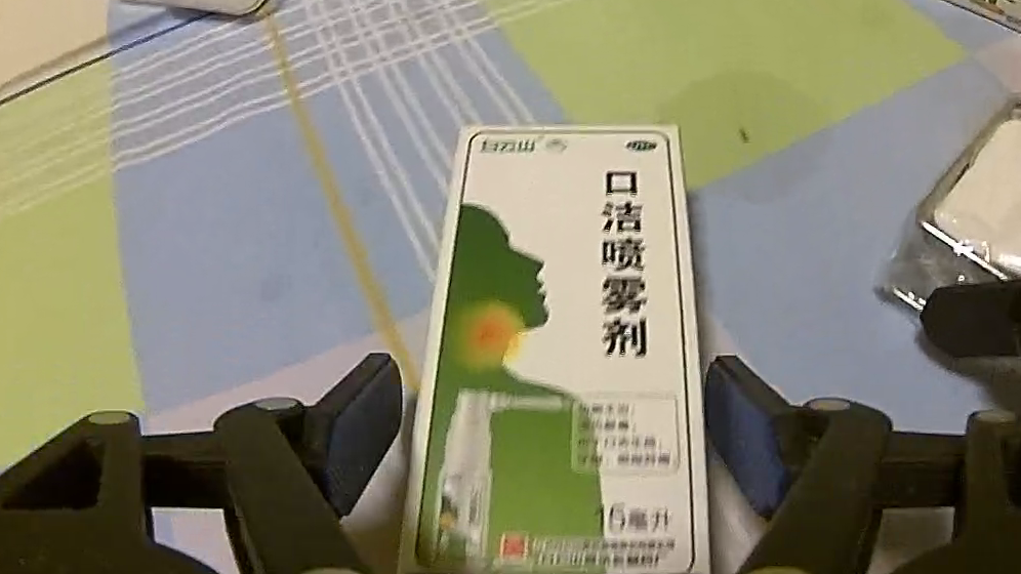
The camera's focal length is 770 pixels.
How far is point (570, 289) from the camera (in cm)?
15.3
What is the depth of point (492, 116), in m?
0.24
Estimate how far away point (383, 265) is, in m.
0.20
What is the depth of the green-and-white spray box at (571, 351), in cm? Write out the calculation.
Real span: about 5.3 cm
Edge pixels: (425, 354), (698, 350)
Span in the image = sqrt((698 - 425)^2 + (354 - 350)^2) = 273 px
Depth = focal length * real span / span in the image = 770 * 5.3 / 273 = 14.9 cm
